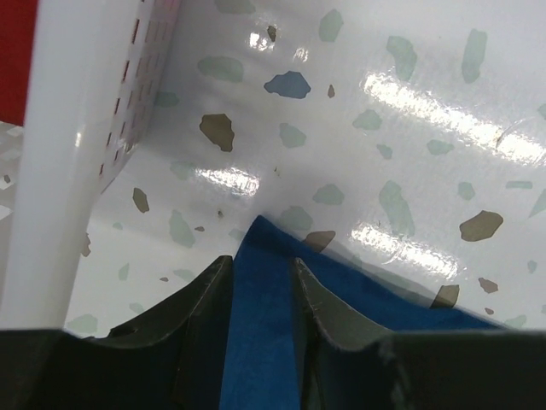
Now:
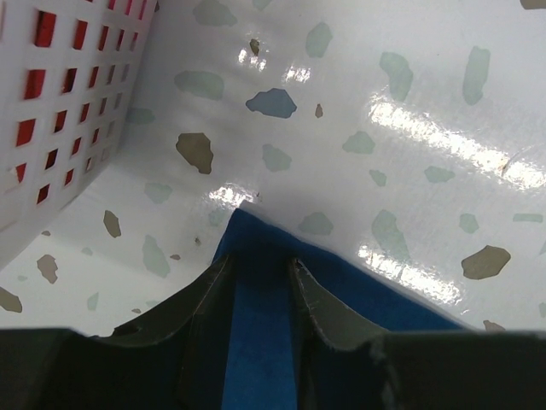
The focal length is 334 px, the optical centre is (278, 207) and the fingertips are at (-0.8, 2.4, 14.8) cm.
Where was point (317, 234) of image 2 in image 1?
[330, 204]
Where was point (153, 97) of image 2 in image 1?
[178, 81]
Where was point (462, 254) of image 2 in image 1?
[460, 219]
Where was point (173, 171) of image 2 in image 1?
[197, 149]
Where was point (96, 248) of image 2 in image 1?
[126, 223]
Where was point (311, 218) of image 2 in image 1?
[324, 189]
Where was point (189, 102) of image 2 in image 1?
[211, 86]
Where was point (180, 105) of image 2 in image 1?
[203, 88]
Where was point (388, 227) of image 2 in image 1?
[394, 196]
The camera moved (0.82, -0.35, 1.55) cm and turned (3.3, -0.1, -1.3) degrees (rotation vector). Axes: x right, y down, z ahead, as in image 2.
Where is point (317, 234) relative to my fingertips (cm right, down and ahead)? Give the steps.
In image 1: (330, 204)
Lens distortion: small
Corrected for the turn = (330, 204) rotated by (-3.3, 0.1, 1.3) degrees = (330, 224)
Disparity in x = 330 - 317 = 13 px
Pixels from centre = 330 - 278 = 52 px
Depth = (focal length * move right - pixels from centre * move ahead) / disparity = (334 * 0.82 - 52 * 1.55) / 13 = (273.88 - 80.6) / 13 = 193.28 / 13 = 14.9 cm
Right of the camera = (x - centre x) * depth / focal length = (317 - 278) * 14.9 / 334 = 1.7 cm
Down from the camera = (y - centre y) * depth / focal length = (234 - 207) * 14.9 / 334 = 1.2 cm
From the fingertips = (right, down, depth) - fingertips = (1.7, 1.2, 14.9) - (-0.8, 2.4, 14.8) = (2.5, -1.2, 0.1) cm
Between the fingers? maybe
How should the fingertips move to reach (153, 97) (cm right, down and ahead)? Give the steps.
In image 1: (178, 81)
Lens distortion: small
Corrected for the turn = (178, 81) rotated by (-3.3, 0.1, 1.3) degrees = (183, 100)
Disparity in x = 183 - 153 = 30 px
Pixels from centre = 183 - 278 = -95 px
Depth = (focal length * move right - pixels from centre * move ahead) / disparity = (334 * 0.82 - (-95) * 1.55) / 30 = (273.88 - (-147.25)) / 30 = 421.13 / 30 = 14.0 cm
Right of the camera = (x - centre x) * depth / focal length = (153 - 278) * 14.0 / 334 = -5.2 cm
Down from the camera = (y - centre y) * depth / focal length = (97 - 207) * 14.0 / 334 = -4.6 cm
From the fingertips = (right, down, depth) - fingertips = (-5.2, -4.6, 14.0) - (-0.8, 2.4, 14.8) = (-4.4, -7.0, -0.8) cm
Between the fingers? no
